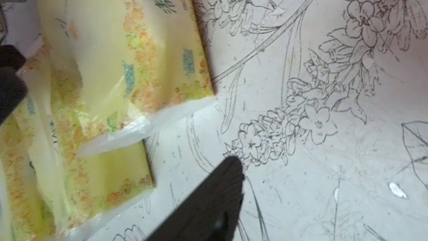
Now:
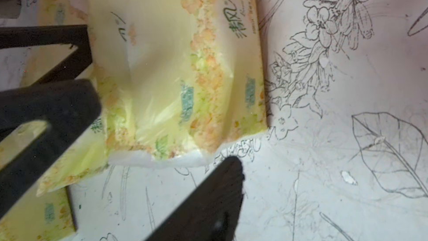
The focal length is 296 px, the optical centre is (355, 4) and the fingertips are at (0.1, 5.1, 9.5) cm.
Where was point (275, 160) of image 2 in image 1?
[312, 166]
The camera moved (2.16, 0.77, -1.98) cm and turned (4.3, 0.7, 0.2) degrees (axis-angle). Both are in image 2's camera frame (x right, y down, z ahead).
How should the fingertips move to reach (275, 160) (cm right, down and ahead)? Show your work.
Same point in image 1: (312, 166)
Lens distortion: small
Corrected for the turn = (312, 166) rotated by (-4.3, -0.7, -0.2) degrees = (307, 197)
Shift in y = 197 - 160 = 37 px
Pixels from centre = 197 - 4 = 193 px
Depth = (focal length × move down - pixels from centre × move ahead) / shift = (296 × 0.77 - 193 × (-1.98)) / 37 = (227.92 - (-382.14)) / 37 = 610.06 / 37 = 16.5 cm
Right of the camera ≈ -4.5 cm
Down from the camera ≈ 8.1 cm
Offset = (right, down, depth) - fingertips = (-4.5, 8.1, 16.5) - (0.1, 5.1, 9.5) = (-4.6, 3.0, 7.0) cm
Is that point where the fingertips would close? no
